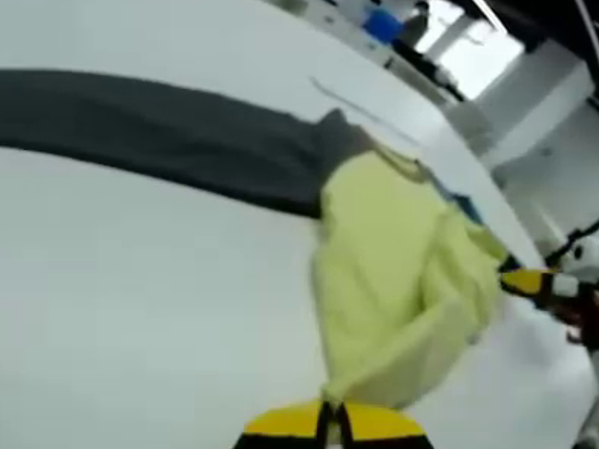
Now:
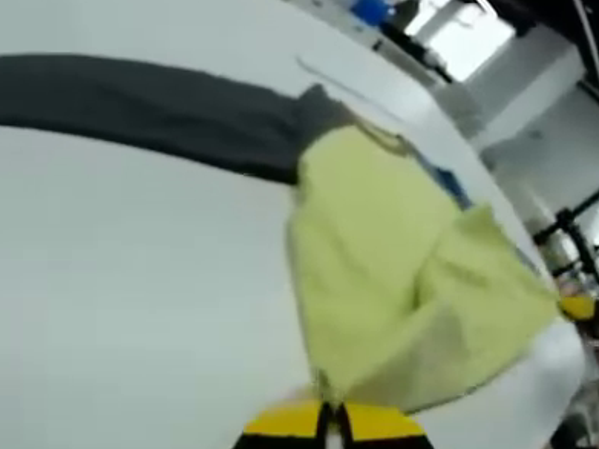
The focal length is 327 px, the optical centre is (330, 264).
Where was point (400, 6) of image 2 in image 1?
[410, 23]
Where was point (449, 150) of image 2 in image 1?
[463, 172]
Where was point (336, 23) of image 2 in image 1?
[348, 41]
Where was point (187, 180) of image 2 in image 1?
[208, 213]
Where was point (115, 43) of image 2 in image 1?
[130, 61]
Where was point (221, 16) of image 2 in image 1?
[237, 34]
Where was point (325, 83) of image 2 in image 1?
[343, 107]
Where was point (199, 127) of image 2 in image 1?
[219, 155]
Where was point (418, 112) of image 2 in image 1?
[431, 131]
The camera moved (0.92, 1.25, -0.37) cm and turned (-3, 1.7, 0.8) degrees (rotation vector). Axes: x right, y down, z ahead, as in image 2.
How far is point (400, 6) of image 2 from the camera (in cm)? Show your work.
Match in image 1: (410, 23)
Lens distortion: too large to triangulate
Depth ≈ 354.8 cm
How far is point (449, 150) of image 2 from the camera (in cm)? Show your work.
Match in image 1: (463, 172)
Lens distortion: too large to triangulate
Depth ≈ 68.3 cm
